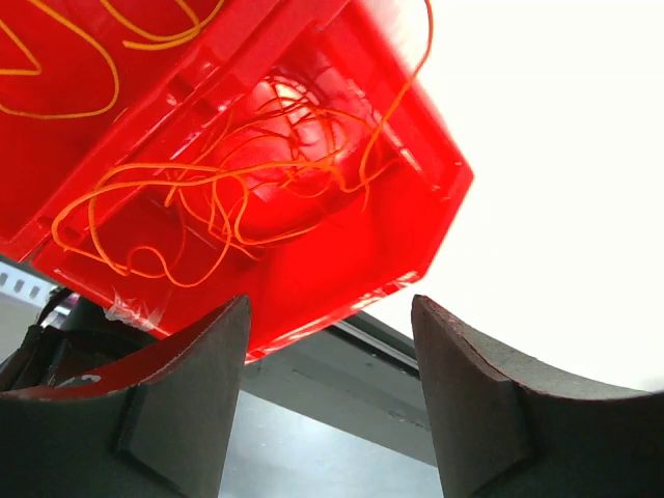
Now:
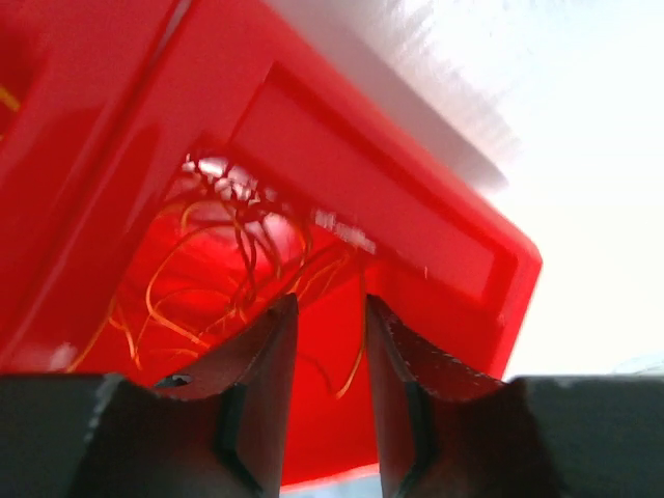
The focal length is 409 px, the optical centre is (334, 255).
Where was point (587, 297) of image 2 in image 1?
[644, 185]
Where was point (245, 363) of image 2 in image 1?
on the gripper
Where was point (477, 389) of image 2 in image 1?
on the gripper
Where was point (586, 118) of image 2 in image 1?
out of view
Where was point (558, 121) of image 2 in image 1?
out of view
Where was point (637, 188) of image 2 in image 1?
out of view
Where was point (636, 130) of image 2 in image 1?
out of view
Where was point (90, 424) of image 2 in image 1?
on the gripper
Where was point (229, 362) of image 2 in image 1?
on the gripper
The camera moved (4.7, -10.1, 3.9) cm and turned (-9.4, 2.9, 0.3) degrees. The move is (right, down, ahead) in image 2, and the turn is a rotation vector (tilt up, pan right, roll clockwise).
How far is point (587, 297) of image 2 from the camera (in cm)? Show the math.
In image 1: (644, 185)
Lens distortion: small
With the camera's turn undone = (644, 185) rotated by (9.4, -2.9, -0.3) degrees = (624, 116)
Parallax in y = 116 - 297 = -181 px
Pixels from centre = 116 - 255 = -139 px
Depth = (focal length * move down - pixels from centre * move ahead) / parallax = (409 * (-10.1) - (-139) * 3.9) / (-181) = (-4130.9 - (-542.1)) / (-181) = -3588.8 / (-181) = 19.8 cm
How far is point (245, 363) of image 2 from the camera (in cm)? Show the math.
In image 1: it moves with the camera, so can't triangulate
Depth ≈ 8.5 cm
